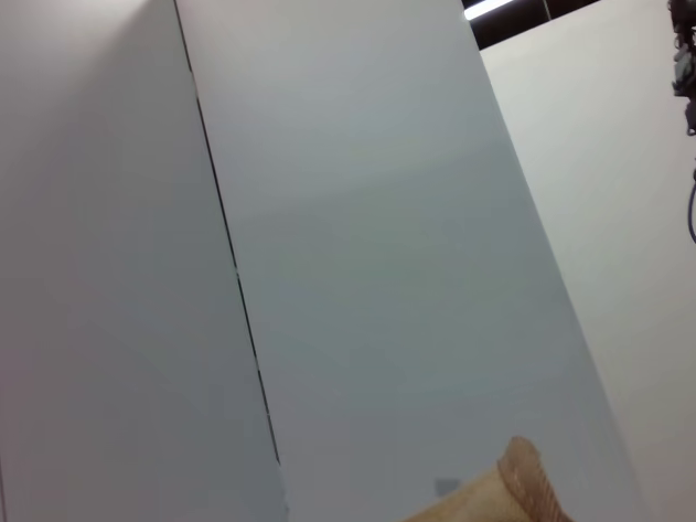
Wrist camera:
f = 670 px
**Question:** Guess how far pixel column 605, row 95 is from the lens. (in centimeters) Roughly is fine.
**Answer:** 193 cm.

**Question:** Give me the range from the camera to pixel column 659, row 331. (in centimeters) Roughly is fine.
**Answer:** 177 cm.

**Question:** How far back from the lens is pixel column 624, row 214 in centimeters? Roughly is fine.
**Answer:** 186 cm.

**Question:** Need depth of pixel column 154, row 21 from the camera. (in centimeters) Roughly is fine.
**Answer:** 98 cm.

**Question:** Report the depth value at pixel column 329, row 73. (in centimeters) Roughly is fine.
**Answer:** 96 cm.

